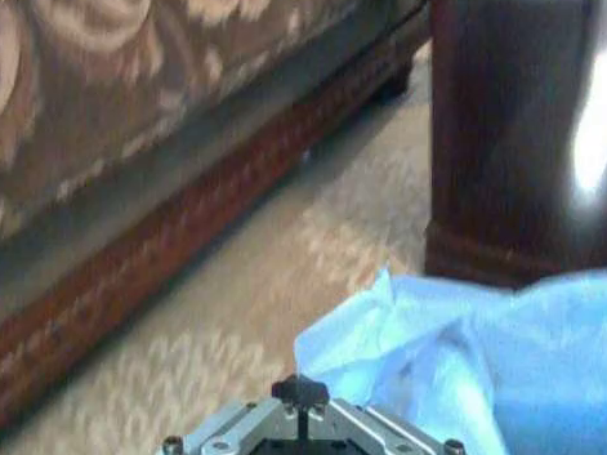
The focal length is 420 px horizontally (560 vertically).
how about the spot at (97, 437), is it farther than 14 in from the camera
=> yes
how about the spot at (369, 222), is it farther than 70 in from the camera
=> no
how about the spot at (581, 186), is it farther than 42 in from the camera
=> no
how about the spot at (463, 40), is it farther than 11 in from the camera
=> yes
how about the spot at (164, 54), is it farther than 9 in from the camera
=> yes
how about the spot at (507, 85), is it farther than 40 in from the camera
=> no
